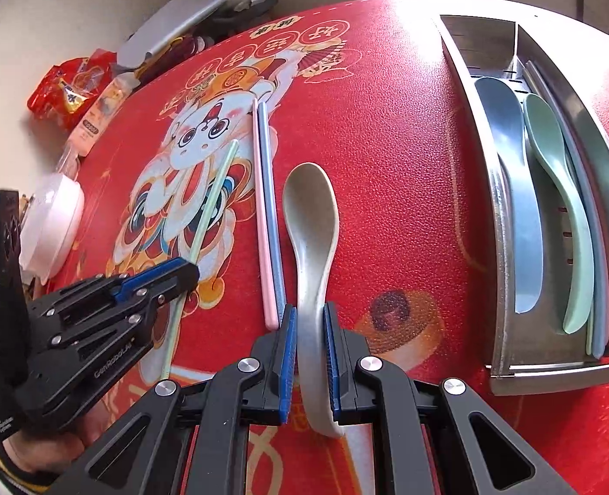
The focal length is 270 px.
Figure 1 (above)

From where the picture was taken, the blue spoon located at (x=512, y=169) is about 0.10 m away.
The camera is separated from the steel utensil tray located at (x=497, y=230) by 0.08 m.
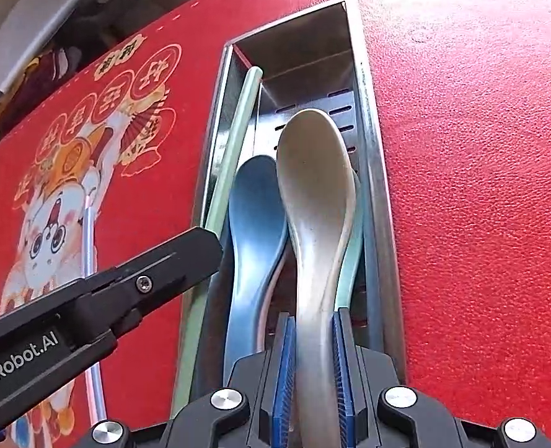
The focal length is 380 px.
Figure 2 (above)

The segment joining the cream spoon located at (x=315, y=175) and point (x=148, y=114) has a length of 0.25 m.
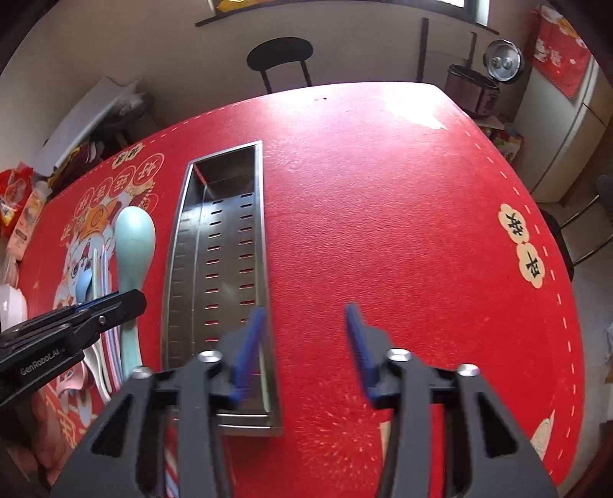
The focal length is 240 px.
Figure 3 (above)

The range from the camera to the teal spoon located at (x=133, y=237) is 0.13 m.
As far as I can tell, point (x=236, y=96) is 0.96 m from the camera.
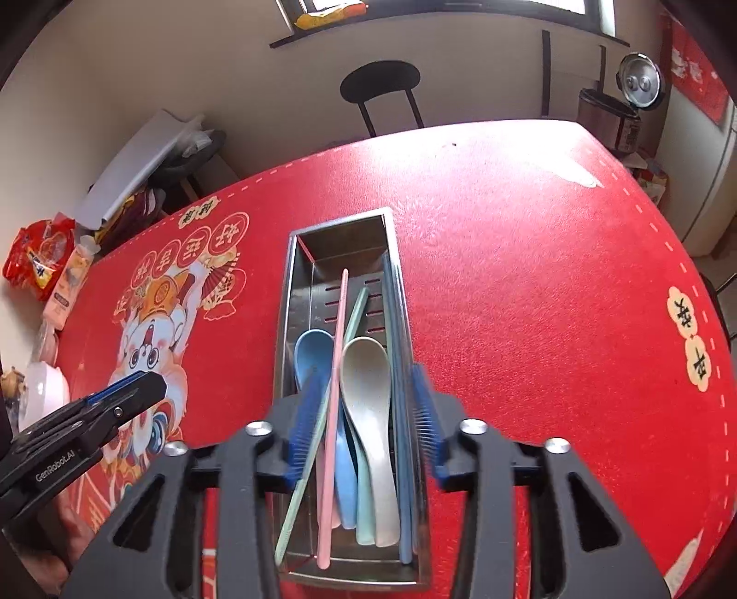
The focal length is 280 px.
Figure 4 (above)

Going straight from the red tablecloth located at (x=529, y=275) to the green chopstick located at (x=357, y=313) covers 0.15 m.
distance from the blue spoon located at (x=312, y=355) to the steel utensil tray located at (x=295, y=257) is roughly 0.09 m
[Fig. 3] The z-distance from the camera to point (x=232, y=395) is 0.07 m.
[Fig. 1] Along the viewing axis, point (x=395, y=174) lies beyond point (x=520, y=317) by 0.06 m.
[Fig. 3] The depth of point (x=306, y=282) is 0.21 m.
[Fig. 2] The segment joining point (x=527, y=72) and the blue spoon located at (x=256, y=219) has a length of 0.18 m.
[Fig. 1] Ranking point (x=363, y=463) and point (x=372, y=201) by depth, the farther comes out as point (x=372, y=201).
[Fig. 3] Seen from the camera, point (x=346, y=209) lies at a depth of 0.24 m.
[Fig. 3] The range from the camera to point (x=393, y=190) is 0.24 m.
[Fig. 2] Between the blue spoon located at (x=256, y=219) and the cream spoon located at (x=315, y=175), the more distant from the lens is the blue spoon.
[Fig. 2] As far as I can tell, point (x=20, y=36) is 0.80 m from the camera.
